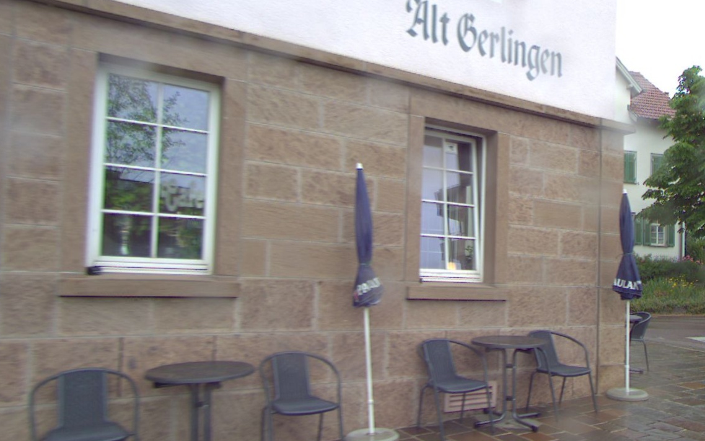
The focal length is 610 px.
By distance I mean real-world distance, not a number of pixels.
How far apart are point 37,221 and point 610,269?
5299 mm

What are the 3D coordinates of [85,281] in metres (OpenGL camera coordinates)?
(-1.71, -0.39, -4.31)

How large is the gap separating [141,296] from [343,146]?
1.91 meters

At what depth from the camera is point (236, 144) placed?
4.87 meters

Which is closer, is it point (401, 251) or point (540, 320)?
point (401, 251)

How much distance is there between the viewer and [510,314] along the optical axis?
5832 millimetres

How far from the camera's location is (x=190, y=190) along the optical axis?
4.97m

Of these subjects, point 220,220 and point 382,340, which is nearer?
point 220,220

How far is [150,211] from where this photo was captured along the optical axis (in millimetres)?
4831

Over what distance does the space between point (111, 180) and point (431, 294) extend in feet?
8.82

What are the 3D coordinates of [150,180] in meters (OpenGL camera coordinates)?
(-1.47, 0.28, -4.88)

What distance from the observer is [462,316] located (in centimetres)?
556

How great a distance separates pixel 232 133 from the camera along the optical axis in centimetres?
483

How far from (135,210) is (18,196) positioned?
29.5 inches

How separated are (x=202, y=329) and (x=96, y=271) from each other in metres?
0.79

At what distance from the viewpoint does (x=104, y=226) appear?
4.69 m

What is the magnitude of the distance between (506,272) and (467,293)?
600mm

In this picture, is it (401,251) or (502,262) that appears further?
(502,262)

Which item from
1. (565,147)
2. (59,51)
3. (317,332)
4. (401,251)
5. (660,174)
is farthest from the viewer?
(660,174)

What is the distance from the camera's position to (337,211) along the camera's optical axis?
520 cm

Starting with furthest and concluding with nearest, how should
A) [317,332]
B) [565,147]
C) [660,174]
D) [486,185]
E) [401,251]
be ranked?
[660,174] → [565,147] → [486,185] → [401,251] → [317,332]

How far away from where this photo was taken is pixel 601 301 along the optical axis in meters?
6.30

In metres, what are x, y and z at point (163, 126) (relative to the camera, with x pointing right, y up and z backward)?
(-1.41, 0.69, -5.01)
